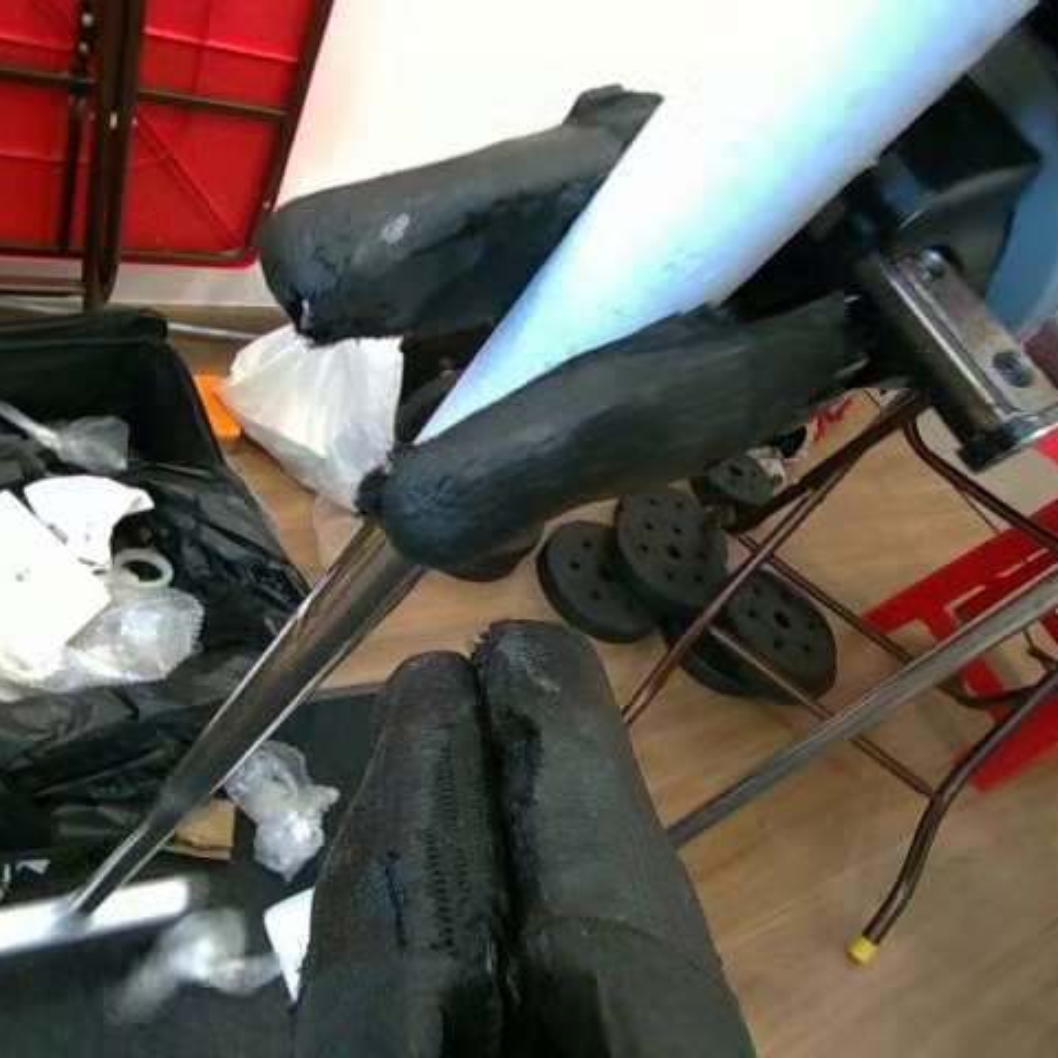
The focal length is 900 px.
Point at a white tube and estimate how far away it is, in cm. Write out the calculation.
Pixel: (737, 159)
Edges: (642, 131), (766, 259)
Size in pixels = √((766 - 642)² + (259 - 131)²) = 178 px
True size ≈ 2.4 cm
Depth = focal length × true size / size in pixels = 900 × 2.4 / 178 = 12.1 cm
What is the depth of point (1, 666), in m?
0.707
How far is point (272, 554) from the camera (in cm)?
81.6
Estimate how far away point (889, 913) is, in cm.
100.6
